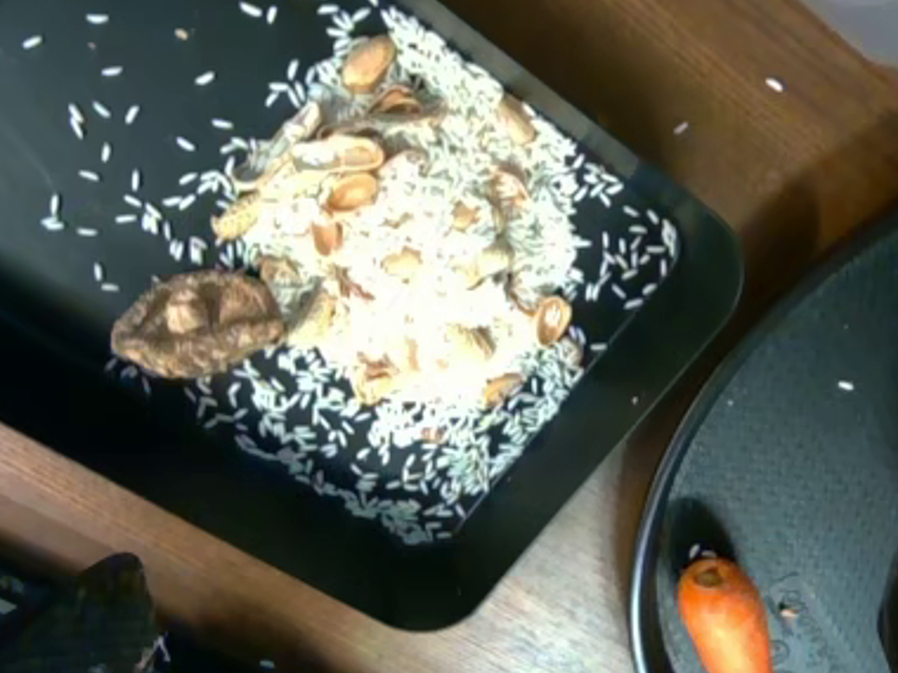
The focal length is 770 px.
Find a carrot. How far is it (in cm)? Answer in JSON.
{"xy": [724, 615], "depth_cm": 31.3}
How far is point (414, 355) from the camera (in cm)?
27.7
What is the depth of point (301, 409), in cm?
28.9
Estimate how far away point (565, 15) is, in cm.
25.5
